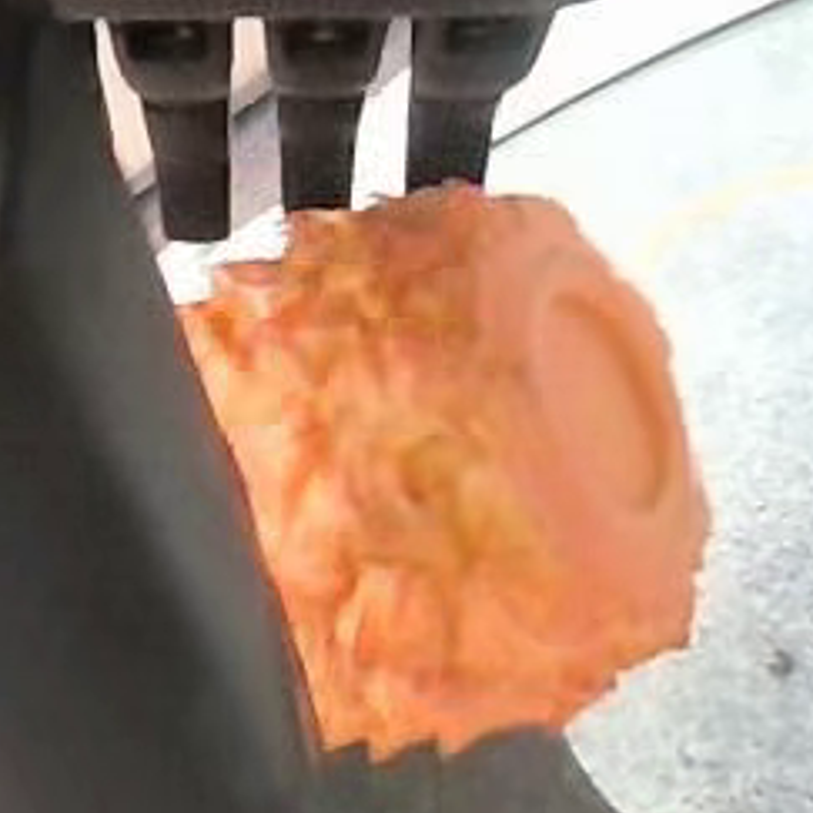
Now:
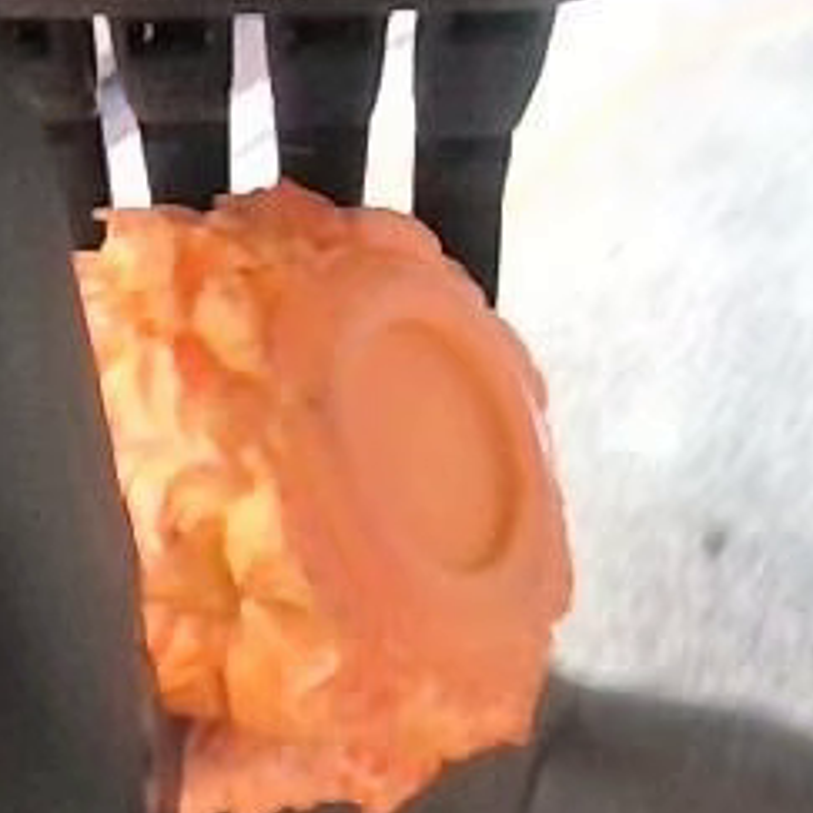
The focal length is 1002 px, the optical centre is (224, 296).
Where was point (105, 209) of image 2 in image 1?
hidden
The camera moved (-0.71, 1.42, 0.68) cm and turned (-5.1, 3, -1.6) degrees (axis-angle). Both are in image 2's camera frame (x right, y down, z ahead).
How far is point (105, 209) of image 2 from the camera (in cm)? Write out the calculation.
Same point in image 1: hidden, so can't triangulate
Estimated depth ≈ 12.9 cm
